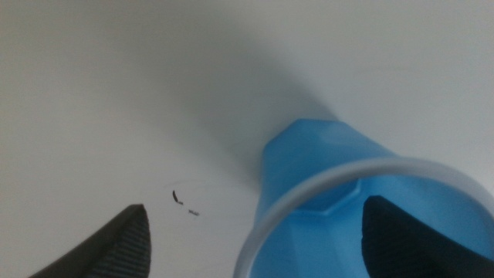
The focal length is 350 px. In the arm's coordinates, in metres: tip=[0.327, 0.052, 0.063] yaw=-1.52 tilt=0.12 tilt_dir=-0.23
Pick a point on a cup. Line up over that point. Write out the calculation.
Cup: at (309, 167)
Where the gripper would land: (254, 174)
Offset right in the image: about 0.025 m
Offset up in the image: about 0.004 m
Image right, in the arm's axes = (cos(yaw), sin(yaw)) = (cos(-1.52), sin(-1.52)) = (0.051, -0.999)
Image up, in the arm's axes = (-sin(yaw), cos(yaw)) = (0.999, 0.051)
Move = offset right * image right + offset up * image up = 0.025 * (0.051, -0.999) + 0.004 * (0.999, 0.051) = (0.005, -0.025) m
Target = tip + move = (0.327, 0.052) + (0.005, -0.025) = (0.332, 0.027) m
Length of the move = sqrt(0.005^2 + (-0.025)^2) = 0.025 m
Already lined up (within 0.02 m)? 0.025 >= 0.02, so no
